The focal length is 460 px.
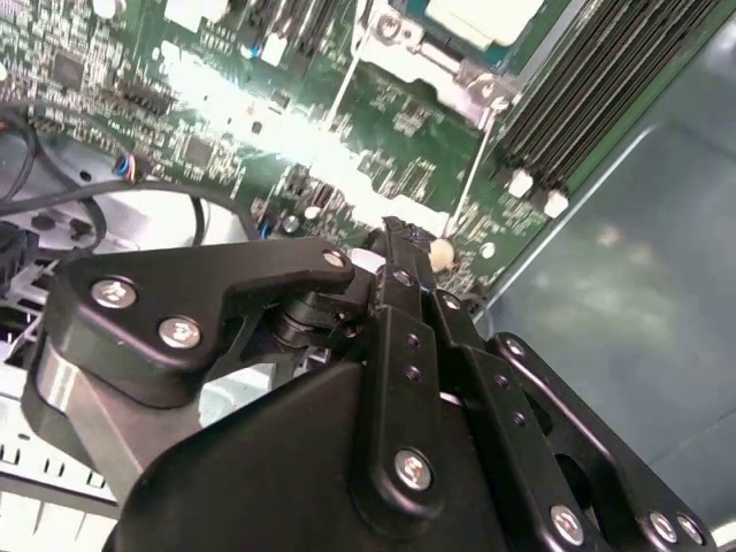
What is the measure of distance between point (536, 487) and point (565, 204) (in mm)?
159

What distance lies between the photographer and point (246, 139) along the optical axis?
0.204 meters

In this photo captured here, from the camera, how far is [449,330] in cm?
11.3

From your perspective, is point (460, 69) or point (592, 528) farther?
point (460, 69)

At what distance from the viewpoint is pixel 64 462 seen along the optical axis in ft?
0.675

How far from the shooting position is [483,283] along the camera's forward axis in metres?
0.248

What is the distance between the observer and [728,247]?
0.713 feet

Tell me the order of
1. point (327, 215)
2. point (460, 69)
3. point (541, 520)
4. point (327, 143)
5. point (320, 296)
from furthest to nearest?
point (327, 215), point (327, 143), point (460, 69), point (320, 296), point (541, 520)

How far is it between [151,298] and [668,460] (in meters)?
0.364

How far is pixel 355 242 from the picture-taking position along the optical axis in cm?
23.4

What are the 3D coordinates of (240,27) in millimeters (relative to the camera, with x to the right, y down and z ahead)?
(-45, -88, 162)

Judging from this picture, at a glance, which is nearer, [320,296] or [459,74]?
[320,296]

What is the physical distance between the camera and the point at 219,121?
19.9 centimetres

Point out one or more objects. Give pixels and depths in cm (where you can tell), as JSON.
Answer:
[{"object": "silver cpu cover", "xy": [460, 68], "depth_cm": 18.0}, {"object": "thin wire locking lever", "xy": [466, 188]}]

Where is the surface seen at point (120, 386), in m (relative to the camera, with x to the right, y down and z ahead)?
(-0.036, 0.016, 0.066)

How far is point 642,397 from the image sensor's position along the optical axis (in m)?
0.286

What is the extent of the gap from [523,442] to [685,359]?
0.247 meters

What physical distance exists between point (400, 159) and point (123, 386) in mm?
167
